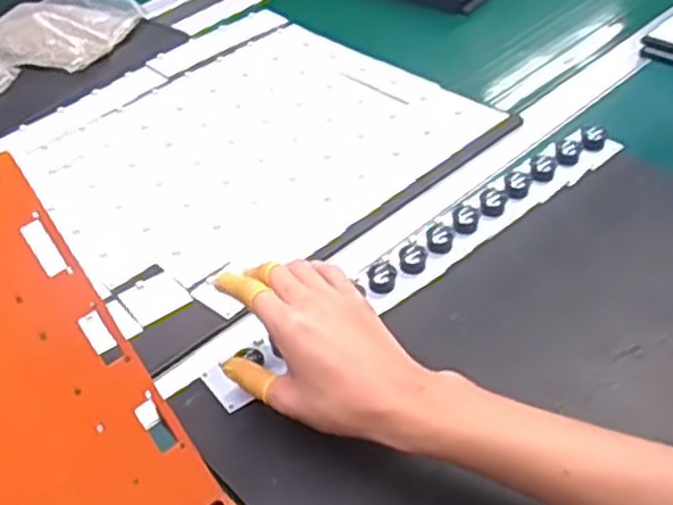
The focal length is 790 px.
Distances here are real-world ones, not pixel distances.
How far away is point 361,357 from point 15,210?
221 millimetres

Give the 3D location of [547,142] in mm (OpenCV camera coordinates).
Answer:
(185, -98, 761)

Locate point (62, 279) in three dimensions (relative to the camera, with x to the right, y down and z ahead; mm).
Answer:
(-153, 15, 427)

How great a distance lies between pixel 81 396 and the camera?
0.419 m

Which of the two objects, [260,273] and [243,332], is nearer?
[260,273]

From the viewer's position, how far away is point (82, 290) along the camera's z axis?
43.2 cm

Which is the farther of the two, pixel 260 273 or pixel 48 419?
pixel 260 273

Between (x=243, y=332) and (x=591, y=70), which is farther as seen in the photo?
(x=591, y=70)

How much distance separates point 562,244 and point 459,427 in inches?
10.64

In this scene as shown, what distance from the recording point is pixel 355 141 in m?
0.794

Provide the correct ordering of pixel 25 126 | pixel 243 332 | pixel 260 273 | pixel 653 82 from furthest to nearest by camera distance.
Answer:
1. pixel 653 82
2. pixel 25 126
3. pixel 243 332
4. pixel 260 273

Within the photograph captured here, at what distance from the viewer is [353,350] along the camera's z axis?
1.603 feet

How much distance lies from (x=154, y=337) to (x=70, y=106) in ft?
1.139

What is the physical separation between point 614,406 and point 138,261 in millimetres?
376

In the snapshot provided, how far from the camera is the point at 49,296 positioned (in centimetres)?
42.0

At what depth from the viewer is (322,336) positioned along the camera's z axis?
1.599 feet

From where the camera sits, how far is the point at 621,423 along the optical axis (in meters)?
0.537

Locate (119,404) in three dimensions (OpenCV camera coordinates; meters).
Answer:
(-0.122, 0.085, 0.429)

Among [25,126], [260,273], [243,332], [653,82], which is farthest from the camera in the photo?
[653,82]

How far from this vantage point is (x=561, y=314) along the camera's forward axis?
0.629 meters

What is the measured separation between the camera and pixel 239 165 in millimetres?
762

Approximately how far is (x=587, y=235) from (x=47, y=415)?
464 mm

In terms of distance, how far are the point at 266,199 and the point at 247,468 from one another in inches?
11.42
